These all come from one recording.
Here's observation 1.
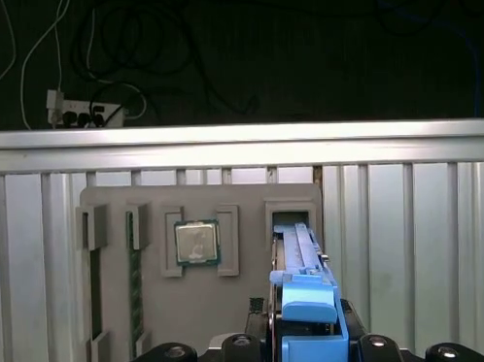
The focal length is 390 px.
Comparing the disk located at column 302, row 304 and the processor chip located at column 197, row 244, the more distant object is the processor chip.
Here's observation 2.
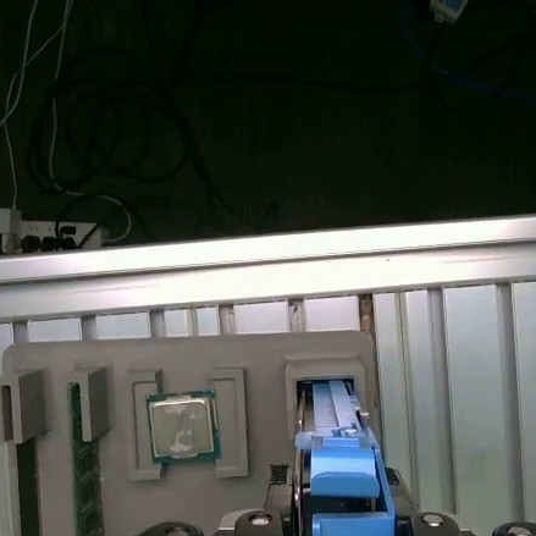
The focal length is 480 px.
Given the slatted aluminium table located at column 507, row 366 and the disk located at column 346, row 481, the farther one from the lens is the slatted aluminium table.
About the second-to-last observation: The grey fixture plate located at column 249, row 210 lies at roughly 32.9 cm from the camera.
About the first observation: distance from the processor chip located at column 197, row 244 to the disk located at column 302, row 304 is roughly 20.2 cm
